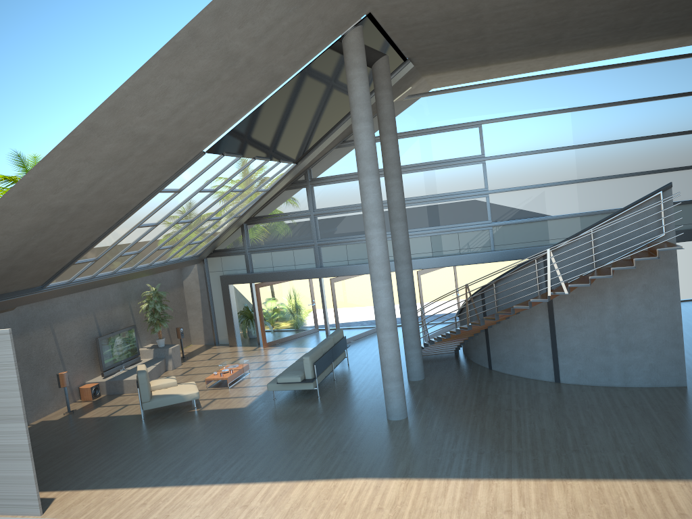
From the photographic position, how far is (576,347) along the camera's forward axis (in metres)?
11.4

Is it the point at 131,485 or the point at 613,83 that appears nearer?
the point at 131,485

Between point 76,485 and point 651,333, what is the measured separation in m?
10.1

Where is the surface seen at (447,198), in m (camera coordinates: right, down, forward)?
(2.77, -1.66, 16.31)

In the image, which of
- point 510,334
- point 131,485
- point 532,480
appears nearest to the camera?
point 532,480

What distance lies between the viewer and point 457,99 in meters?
16.0

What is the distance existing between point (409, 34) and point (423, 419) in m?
7.37

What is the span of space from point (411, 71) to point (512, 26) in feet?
10.6

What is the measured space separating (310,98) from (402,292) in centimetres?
447

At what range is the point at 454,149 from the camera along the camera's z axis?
16187mm

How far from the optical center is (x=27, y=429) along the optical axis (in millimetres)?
8585

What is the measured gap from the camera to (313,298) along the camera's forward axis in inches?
772

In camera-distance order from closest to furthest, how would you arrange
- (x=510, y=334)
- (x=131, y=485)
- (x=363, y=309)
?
(x=131, y=485) < (x=510, y=334) < (x=363, y=309)

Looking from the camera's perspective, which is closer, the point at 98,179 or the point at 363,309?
the point at 98,179

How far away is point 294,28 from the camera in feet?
29.4

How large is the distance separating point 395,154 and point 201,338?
10533mm

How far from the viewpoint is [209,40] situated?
781cm

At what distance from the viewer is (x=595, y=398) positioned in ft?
34.9

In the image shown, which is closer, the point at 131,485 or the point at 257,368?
the point at 131,485

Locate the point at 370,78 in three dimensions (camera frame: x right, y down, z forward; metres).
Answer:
(0.54, -4.00, 13.20)

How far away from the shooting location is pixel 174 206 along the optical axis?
12900 mm

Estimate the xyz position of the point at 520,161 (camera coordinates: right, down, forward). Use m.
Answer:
(4.64, -2.59, 15.92)

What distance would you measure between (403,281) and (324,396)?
2.96 m
